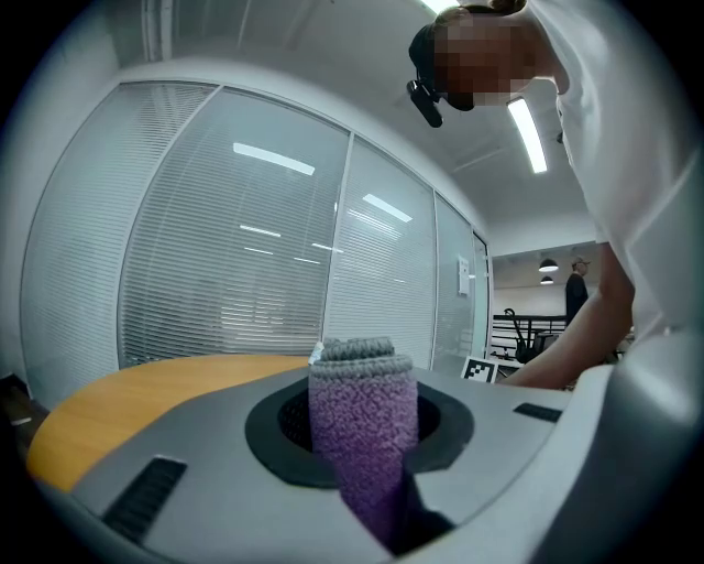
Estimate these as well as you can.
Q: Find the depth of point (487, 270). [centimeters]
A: 261.2 centimeters
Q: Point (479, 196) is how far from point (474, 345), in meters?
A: 2.874 meters
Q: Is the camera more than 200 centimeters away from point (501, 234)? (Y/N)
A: Y
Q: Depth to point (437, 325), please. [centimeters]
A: 147.5 centimeters
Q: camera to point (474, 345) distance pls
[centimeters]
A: 207.7 centimeters
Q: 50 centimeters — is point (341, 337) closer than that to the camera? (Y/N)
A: N
